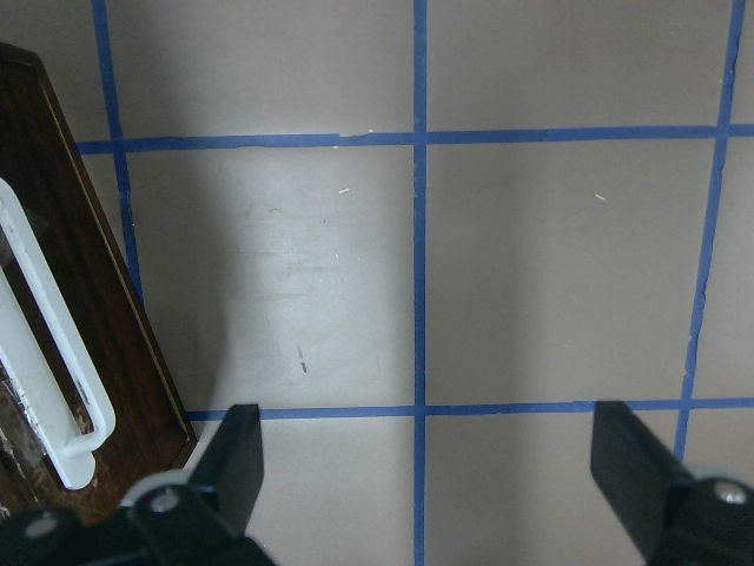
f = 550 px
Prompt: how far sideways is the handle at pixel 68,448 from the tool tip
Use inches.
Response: 7.7 in to the left

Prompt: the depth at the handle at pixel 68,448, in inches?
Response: about 12.4 in

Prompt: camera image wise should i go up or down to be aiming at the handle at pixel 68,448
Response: down

